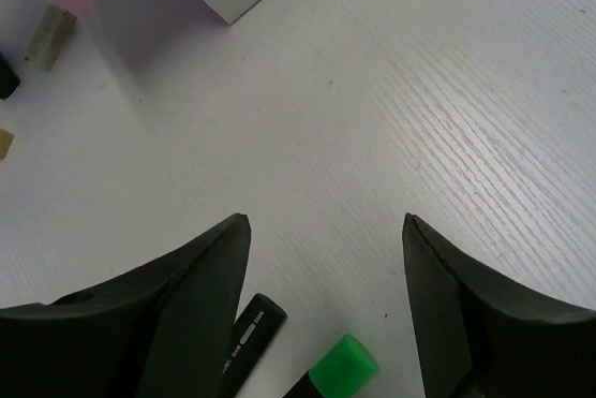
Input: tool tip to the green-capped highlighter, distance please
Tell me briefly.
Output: Measured at the fingertips, my distance to the green-capped highlighter is 12.5 cm.
